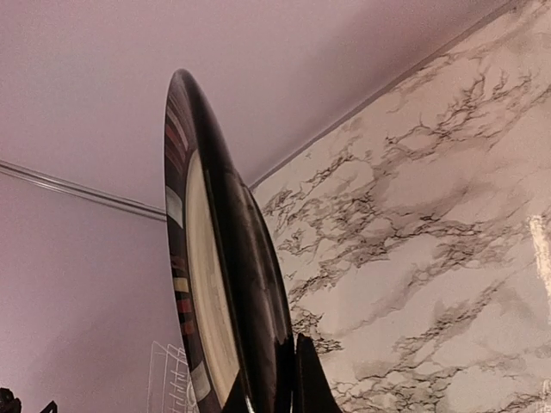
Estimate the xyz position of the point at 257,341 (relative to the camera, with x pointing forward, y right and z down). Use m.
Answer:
(0.068, -0.003, 0.034)

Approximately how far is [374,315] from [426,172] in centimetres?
16.5

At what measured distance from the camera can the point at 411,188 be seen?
30.0 centimetres

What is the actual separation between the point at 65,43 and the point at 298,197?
0.45 m

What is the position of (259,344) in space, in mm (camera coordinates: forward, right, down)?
(68, -2, 35)

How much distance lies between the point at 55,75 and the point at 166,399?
2.786 ft

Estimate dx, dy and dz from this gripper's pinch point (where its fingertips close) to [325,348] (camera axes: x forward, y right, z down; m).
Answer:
(0.248, 0.071, 0.130)

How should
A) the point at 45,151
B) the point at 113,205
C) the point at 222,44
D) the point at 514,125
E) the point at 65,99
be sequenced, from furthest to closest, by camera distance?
1. the point at 113,205
2. the point at 45,151
3. the point at 65,99
4. the point at 222,44
5. the point at 514,125

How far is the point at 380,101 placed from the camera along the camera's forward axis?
1.225ft

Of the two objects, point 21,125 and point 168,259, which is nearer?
point 21,125

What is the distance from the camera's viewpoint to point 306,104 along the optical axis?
437 millimetres

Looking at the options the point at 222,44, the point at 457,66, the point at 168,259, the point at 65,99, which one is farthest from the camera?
the point at 168,259

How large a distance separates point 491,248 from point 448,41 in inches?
9.98

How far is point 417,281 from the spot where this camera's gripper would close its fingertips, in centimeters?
22.6

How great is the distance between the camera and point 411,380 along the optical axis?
0.23 m

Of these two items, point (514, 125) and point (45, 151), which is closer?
point (514, 125)

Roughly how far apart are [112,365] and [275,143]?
0.72 m

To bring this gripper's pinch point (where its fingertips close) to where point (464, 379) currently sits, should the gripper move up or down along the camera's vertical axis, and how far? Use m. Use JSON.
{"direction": "down", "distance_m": 0.099}

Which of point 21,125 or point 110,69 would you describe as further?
point 21,125

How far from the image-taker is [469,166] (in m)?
0.24

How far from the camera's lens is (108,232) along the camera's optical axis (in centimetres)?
78.6

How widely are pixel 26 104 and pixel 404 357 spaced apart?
0.73 meters

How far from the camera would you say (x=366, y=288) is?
1.043ft

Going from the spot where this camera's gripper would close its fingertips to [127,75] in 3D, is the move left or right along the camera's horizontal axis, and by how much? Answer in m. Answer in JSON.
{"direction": "left", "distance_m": 0.215}

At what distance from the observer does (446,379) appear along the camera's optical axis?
0.654ft

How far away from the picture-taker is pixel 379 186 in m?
0.34

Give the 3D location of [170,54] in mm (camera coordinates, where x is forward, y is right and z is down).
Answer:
(358, -135, -206)
